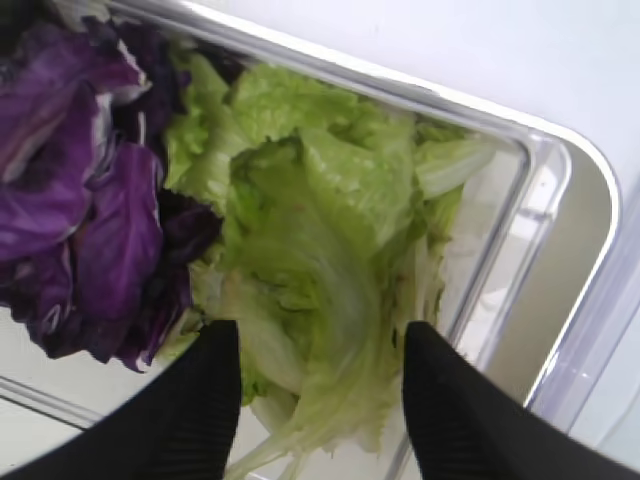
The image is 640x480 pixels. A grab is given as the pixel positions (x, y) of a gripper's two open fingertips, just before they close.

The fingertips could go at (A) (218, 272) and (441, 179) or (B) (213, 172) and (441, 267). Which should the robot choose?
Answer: B

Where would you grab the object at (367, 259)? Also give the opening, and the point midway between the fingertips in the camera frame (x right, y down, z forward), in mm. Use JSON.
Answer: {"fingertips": [[197, 171], [454, 278]], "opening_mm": 82, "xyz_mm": [-1, -1, 141]}

